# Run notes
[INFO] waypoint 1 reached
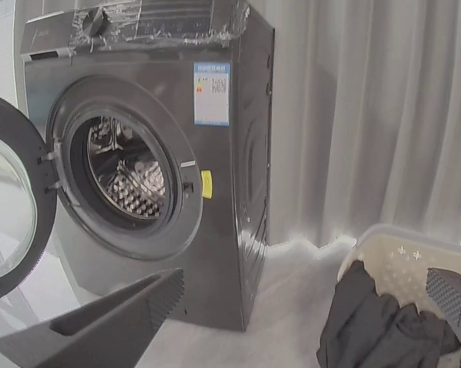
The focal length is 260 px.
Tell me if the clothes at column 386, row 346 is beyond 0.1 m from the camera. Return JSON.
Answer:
{"result": true}
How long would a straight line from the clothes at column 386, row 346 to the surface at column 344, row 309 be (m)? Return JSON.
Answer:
{"result_m": 0.089}
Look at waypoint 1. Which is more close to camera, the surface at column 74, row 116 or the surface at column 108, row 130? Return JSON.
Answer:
{"result": "surface at column 74, row 116"}
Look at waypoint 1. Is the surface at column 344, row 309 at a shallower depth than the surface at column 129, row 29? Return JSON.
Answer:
{"result": true}
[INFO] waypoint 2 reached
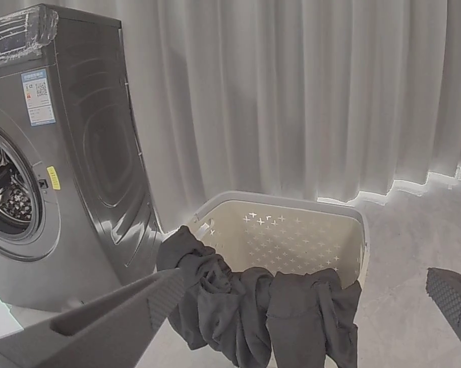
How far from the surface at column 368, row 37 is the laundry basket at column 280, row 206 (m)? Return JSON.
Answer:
{"result_m": 0.741}
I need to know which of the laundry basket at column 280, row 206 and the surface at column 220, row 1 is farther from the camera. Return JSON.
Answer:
{"result": "surface at column 220, row 1"}
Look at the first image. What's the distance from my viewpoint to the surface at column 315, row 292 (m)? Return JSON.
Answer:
{"result_m": 0.830}
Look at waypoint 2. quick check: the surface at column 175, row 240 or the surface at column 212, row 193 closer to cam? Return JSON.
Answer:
{"result": "surface at column 175, row 240"}
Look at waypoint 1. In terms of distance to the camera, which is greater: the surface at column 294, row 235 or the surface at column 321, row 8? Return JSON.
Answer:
{"result": "surface at column 294, row 235"}
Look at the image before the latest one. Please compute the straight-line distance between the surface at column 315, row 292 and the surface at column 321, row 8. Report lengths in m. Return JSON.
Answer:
{"result_m": 0.950}
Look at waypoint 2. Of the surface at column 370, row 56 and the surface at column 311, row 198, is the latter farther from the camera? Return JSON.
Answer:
{"result": true}
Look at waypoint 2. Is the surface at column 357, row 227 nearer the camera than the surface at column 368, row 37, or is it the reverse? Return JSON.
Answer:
{"result": "surface at column 357, row 227"}
